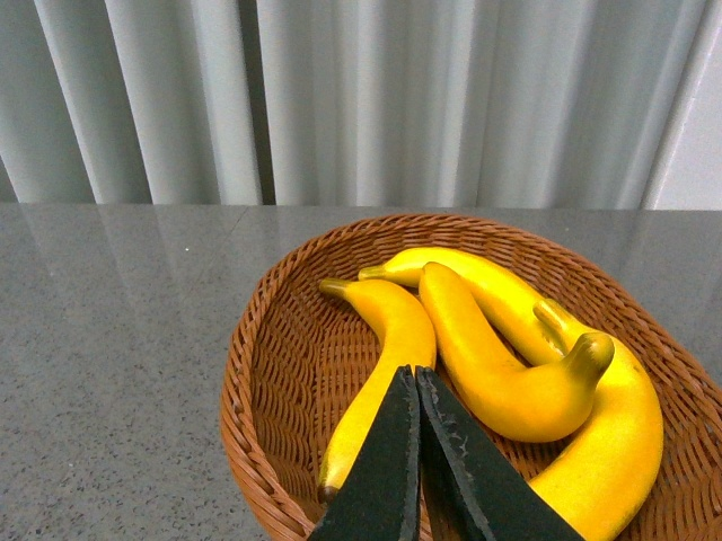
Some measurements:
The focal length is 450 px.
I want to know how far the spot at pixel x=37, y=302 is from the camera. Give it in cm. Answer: 41.4
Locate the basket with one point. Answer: x=275, y=372
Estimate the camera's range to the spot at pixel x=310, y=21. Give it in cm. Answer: 54.4
